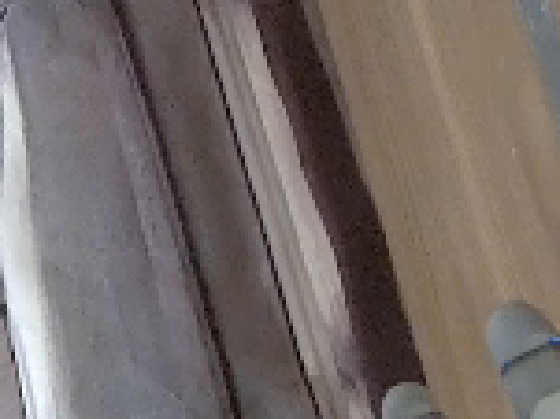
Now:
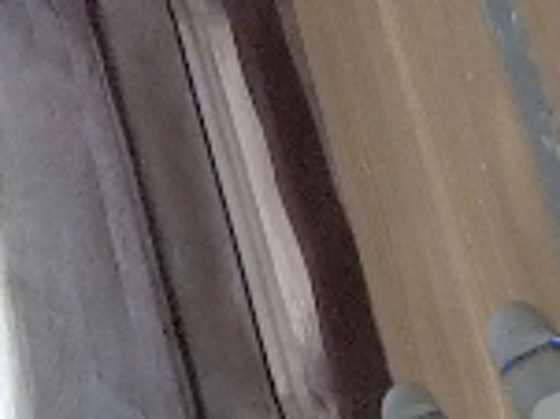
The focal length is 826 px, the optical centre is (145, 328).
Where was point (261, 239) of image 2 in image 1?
[288, 222]
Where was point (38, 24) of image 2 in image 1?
[65, 16]
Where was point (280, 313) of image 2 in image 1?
[307, 295]
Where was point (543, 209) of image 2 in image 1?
out of view
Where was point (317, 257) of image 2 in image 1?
[343, 239]
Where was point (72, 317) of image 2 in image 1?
[105, 303]
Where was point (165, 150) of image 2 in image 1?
[192, 138]
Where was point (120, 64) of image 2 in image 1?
[146, 54]
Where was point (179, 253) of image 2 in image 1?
[208, 239]
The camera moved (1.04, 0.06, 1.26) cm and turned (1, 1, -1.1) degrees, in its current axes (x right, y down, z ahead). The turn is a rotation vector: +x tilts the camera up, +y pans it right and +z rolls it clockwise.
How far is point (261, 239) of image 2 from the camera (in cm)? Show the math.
Match in image 1: (288, 222)
Lens distortion: small, but non-square pixels can throw off triangulation
Depth ≈ 48.8 cm
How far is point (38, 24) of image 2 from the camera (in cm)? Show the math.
Match in image 1: (65, 16)
Lens distortion: small, but non-square pixels can throw off triangulation
Depth ≈ 53.6 cm
